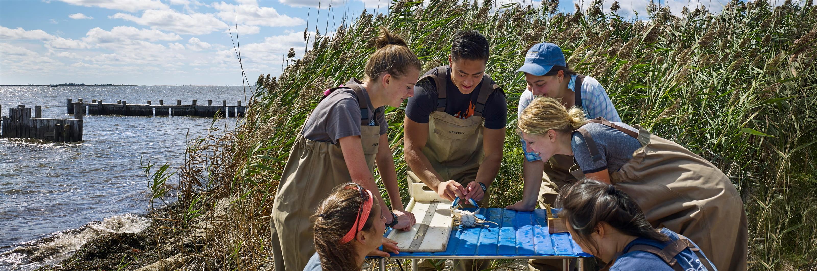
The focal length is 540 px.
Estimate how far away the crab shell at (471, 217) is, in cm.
271.9
